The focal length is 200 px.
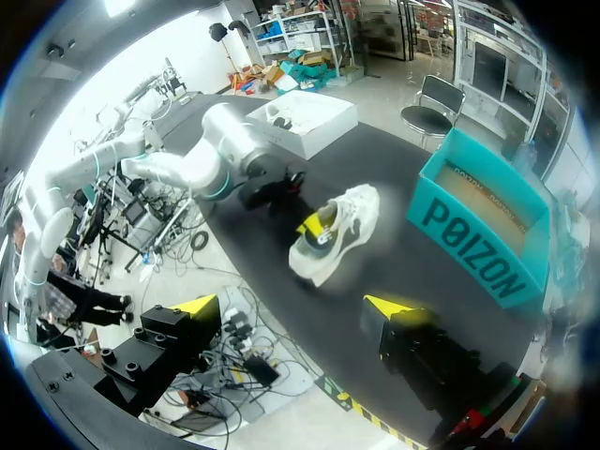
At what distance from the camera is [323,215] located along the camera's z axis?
36.7cm

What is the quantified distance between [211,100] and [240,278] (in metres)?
1.598

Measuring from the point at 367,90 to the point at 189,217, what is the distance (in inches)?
115.93

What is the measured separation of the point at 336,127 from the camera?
0.626 meters

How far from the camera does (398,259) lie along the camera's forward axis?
16.11 inches

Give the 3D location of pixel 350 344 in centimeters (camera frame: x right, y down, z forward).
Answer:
(11.8, 24.3, 34.8)

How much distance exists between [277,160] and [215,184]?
148 millimetres

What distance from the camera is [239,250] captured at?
1.751ft

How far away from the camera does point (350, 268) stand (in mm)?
432

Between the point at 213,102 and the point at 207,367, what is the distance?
1.996 meters

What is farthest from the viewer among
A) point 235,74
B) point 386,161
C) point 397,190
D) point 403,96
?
point 235,74

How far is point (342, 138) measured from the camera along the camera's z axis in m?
0.668

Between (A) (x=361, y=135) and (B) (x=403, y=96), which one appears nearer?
(A) (x=361, y=135)

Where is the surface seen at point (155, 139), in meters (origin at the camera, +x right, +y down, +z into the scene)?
(-2.771, -1.770, 2.973)

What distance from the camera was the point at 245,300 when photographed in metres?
1.161

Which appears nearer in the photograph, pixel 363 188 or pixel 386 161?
pixel 363 188

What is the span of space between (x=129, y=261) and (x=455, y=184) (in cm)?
277.5

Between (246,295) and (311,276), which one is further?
(246,295)

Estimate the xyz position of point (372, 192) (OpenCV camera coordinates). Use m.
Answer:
(0.192, -0.084, 0.449)

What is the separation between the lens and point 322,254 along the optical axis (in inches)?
15.36

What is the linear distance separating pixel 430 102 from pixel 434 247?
111.46 inches

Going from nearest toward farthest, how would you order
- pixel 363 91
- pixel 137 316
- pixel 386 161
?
pixel 386 161 → pixel 137 316 → pixel 363 91

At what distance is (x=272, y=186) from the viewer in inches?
13.45
